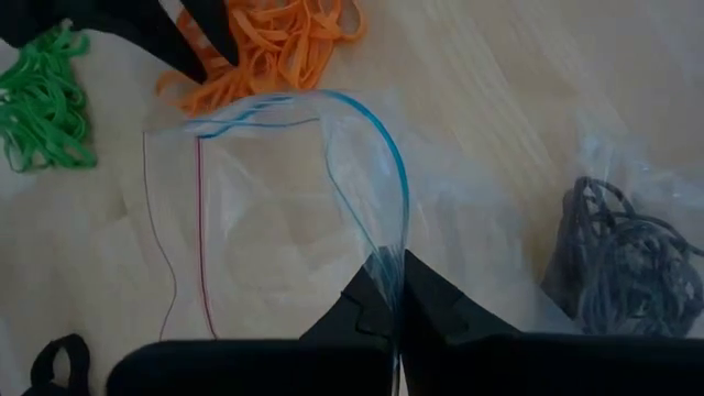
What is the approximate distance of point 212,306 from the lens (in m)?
0.27

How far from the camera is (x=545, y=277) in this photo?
210 mm

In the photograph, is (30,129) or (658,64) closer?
(658,64)

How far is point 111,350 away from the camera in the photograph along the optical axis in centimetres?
29.4

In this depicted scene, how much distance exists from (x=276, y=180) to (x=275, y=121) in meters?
0.04

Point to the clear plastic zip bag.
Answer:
[275,209]

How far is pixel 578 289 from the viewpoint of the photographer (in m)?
0.19

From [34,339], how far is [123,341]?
10.1 centimetres

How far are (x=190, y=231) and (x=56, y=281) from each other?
0.495 ft

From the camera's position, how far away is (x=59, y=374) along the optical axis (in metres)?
0.30

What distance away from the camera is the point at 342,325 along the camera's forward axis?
61 mm

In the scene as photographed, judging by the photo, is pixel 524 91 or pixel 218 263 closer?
pixel 524 91

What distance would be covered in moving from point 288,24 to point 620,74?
0.21 metres

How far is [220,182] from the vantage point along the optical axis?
26.9 cm

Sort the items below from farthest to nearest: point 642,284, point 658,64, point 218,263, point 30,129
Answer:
point 30,129
point 218,263
point 658,64
point 642,284

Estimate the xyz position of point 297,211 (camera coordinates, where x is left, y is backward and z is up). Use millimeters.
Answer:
(40, -252, -9)

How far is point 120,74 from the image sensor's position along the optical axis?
0.30 metres

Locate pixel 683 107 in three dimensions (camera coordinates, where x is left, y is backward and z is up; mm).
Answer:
(-181, -194, 51)
